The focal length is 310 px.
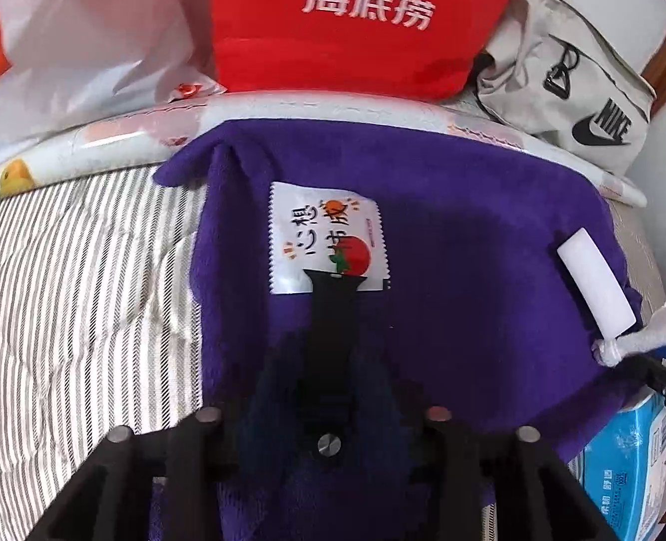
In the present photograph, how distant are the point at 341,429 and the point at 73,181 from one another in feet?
0.790

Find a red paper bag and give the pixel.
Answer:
[368,7]

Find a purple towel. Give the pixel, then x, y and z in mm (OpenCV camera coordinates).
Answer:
[468,251], at (88, -13, 187)

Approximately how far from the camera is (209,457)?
64 mm

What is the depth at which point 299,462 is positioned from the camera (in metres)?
0.113

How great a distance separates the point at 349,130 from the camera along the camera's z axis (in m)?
0.168

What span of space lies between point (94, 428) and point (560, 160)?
407 mm

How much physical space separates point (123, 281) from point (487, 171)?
0.252 meters

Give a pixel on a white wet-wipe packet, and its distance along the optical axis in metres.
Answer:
(322, 242), 0.162 metres

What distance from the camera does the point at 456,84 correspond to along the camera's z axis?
23.5 centimetres

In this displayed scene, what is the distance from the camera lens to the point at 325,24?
171 mm

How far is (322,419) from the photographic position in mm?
123

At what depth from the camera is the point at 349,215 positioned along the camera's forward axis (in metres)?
0.172

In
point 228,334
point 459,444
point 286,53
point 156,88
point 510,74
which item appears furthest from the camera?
point 510,74

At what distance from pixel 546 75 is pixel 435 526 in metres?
0.348

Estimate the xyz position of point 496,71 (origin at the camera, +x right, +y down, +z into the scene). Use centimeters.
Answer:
(16.4, -20.0, 22.6)

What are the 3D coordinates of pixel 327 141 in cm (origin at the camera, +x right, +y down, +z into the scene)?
(-0.3, -7.5, 16.8)

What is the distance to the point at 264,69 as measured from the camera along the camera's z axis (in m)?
0.203

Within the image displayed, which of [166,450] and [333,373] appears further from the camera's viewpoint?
[333,373]

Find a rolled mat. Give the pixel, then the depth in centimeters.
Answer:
(78, 151), 13.8 centimeters

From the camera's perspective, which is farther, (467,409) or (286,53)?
(286,53)

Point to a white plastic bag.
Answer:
(53,47)
